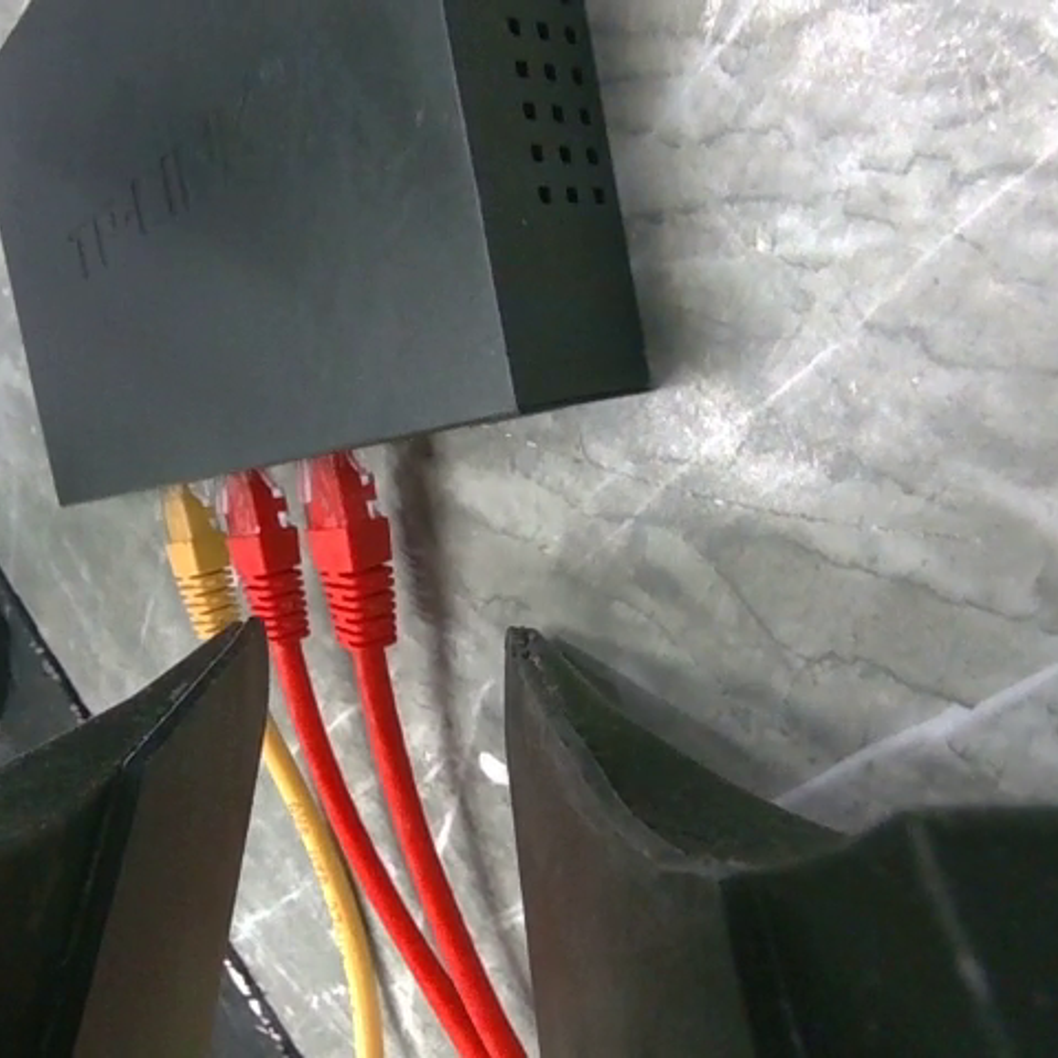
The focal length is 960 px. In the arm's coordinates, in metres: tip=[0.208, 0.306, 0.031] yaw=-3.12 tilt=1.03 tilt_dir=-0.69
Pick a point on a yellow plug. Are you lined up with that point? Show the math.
Yellow plug: pixel (197, 541)
Going straight down, the gripper lands at: (475, 616)
Gap right in the image ~ -0.068 m
Gap up in the image ~ 0.000 m
Image right, in the arm's axes = (cos(yaw), sin(yaw)) = (cos(-3.12), sin(-3.12)) = (-1.000, -0.022)
Image up, in the arm's axes = (-sin(yaw), cos(yaw)) = (0.022, -1.000)
Move = gap right * image right + gap up * image up = -0.068 * (-1.000, -0.022) + 0.000 * (0.022, -1.000) = (0.068, 0.001) m
New position = tip + move = (0.208, 0.306) + (0.068, 0.001) = (0.276, 0.307) m
Distance to move = sqrt(0.068**2 + 0.001**2) = 0.068 m
Lined up (within 0.02 m)? 0.068 >= 0.02, so no
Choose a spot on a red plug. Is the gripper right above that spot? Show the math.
Red plug: pixel (351, 545)
Going straight down, the gripper lands at: (475, 616)
Gap right in the image ~ -0.012 m
Gap up in the image ~ 0.013 m
Image right, in the arm's axes = (cos(yaw), sin(yaw)) = (cos(-3.12), sin(-3.12)) = (-1.000, -0.022)
Image up, in the arm's axes = (-sin(yaw), cos(yaw)) = (0.022, -1.000)
Move = gap right * image right + gap up * image up = -0.012 * (-1.000, -0.022) + 0.013 * (0.022, -1.000) = (0.012, -0.013) m
New position = tip + move = (0.208, 0.306) + (0.012, -0.013) = (0.220, 0.293) m
Distance to move = sqrt(0.012**2 + (-0.013)**2) = 0.018 m
Lined up (within 0.02 m)? 0.018 < 0.02, so yes
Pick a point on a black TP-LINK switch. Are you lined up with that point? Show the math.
Black TP-LINK switch: pixel (307, 177)
Going straight down, the gripper lands at: (475, 616)
Gap right in the image ~ -0.006 m
Gap up in the image ~ 0.069 m
Image right, in the arm's axes = (cos(yaw), sin(yaw)) = (cos(-3.12), sin(-3.12)) = (-1.000, -0.022)
Image up, in the arm's axes = (-sin(yaw), cos(yaw)) = (0.022, -1.000)
Move = gap right * image right + gap up * image up = -0.006 * (-1.000, -0.022) + 0.069 * (0.022, -1.000) = (0.008, -0.069) m
New position = tip + move = (0.208, 0.306) + (0.008, -0.069) = (0.216, 0.237) m
Distance to move = sqrt(0.008**2 + (-0.069)**2) = 0.069 m
Lined up (within 0.02 m)? 0.069 >= 0.02, so no
